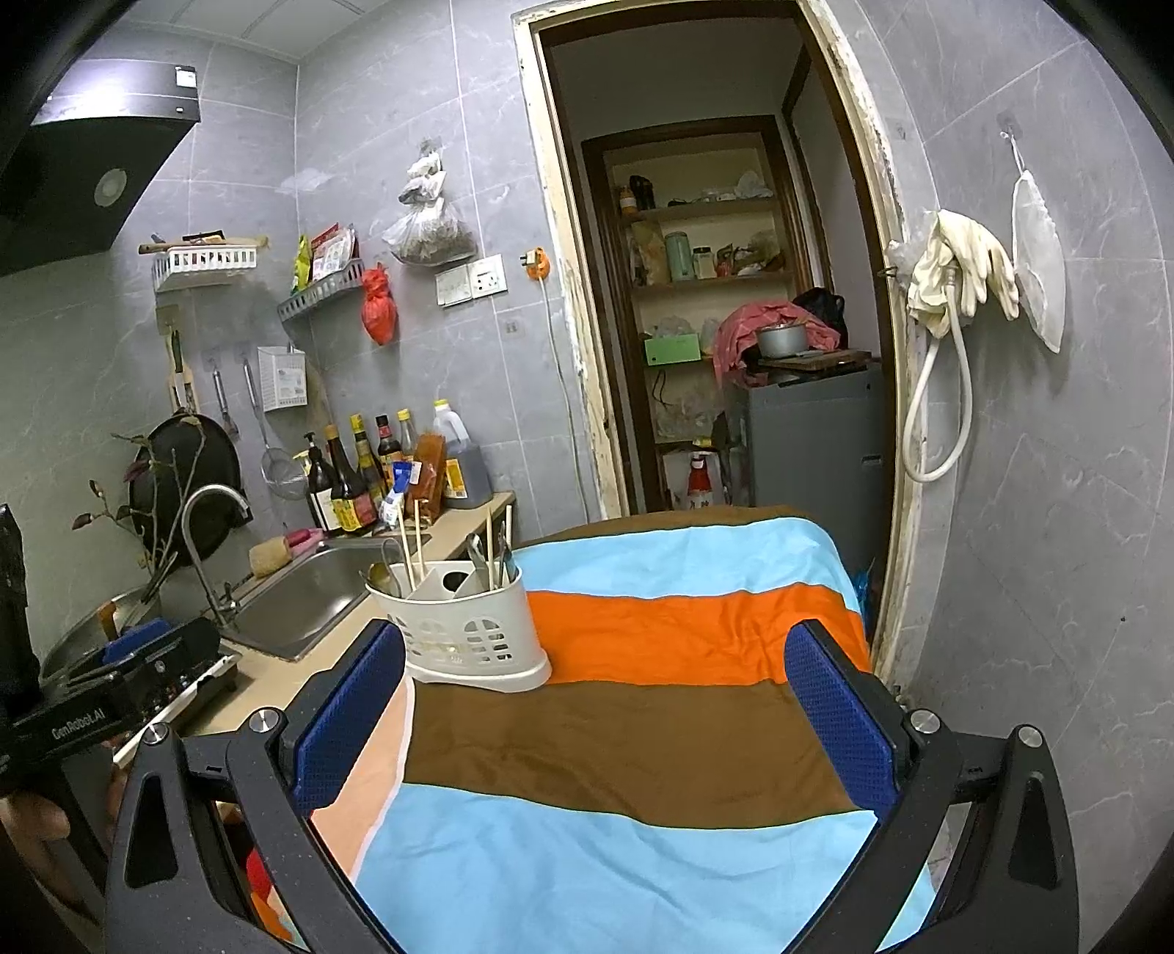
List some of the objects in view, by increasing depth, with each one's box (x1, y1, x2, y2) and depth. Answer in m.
white plastic basket: [368, 561, 551, 692]; 0.420 m
stainless steel sink: [224, 539, 382, 660]; 0.810 m
white plastic basket: [277, 258, 364, 322]; 0.868 m
white plastic basket: [258, 346, 308, 412]; 0.891 m
red plastic bag: [361, 263, 398, 346]; 0.906 m
white plastic jug: [434, 398, 492, 509]; 0.987 m
metal cooking pot: [756, 324, 808, 359]; 1.418 m
green box: [644, 333, 701, 366]; 1.983 m

